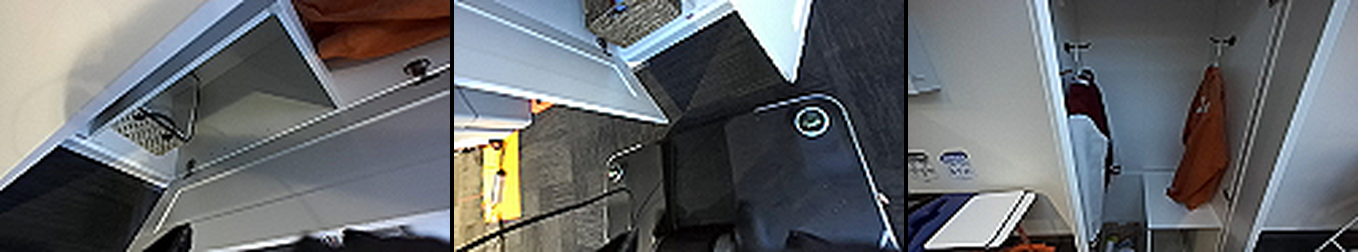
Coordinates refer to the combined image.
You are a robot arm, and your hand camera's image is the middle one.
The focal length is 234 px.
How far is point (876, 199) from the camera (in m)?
0.37
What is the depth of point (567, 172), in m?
1.29
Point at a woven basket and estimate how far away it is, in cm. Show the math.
Location: (631, 17)
Edges: (586, 24), (667, 24)
Size in the image = 667 - 586 = 81 px
Actual size ≈ 29.6 cm
Depth = focal length * actual size / size in the image = 234 * 29.6 / 81 = 85.5 cm
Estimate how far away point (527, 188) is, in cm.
150.8
